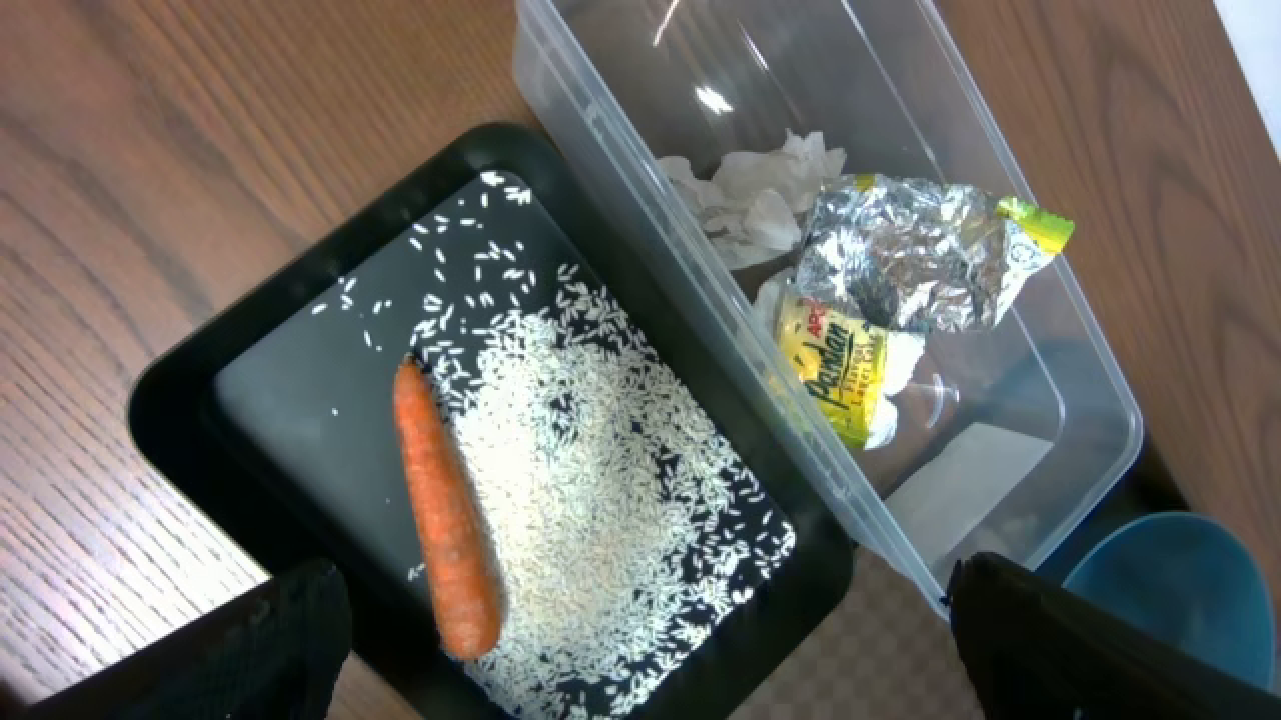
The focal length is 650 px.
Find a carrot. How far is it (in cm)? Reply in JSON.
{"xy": [451, 537], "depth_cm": 27.2}
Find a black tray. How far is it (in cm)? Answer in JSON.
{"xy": [203, 427], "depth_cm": 26.3}
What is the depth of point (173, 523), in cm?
26.5
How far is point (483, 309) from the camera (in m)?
0.292
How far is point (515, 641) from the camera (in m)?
0.306
